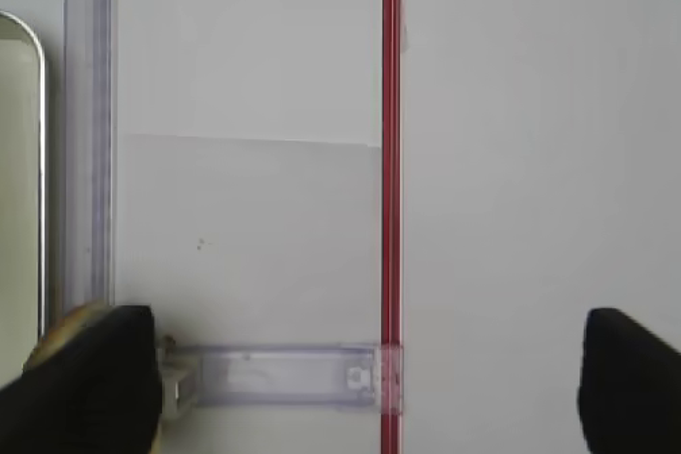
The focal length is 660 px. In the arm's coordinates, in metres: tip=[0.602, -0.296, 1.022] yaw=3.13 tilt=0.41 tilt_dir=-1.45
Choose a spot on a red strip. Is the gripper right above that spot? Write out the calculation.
Red strip: at (389, 433)
Where the gripper would land: (392, 245)
Error right in the image ≈ -0.002 m
Error up in the image ≈ -0.106 m
Image right, in the arm's axes = (cos(yaw), sin(yaw)) = (cos(3.13), sin(3.13)) = (-1.000, 0.012)
Image up, in the arm's axes = (-sin(yaw), cos(yaw)) = (-0.012, -1.000)
Move = error right · image right + error up · image up = -0.002 · (-1.000, 0.012) + (-0.106) · (-0.012, -1.000) = (0.003, 0.106) m
Goal = tip + move = (0.602, -0.296) + (0.003, 0.106) = (0.605, -0.190) m
Distance to move = √(0.003² + 0.106²) = 0.106 m
Lined up (within 0.02 m)? 0.106 ≥ 0.02, so no
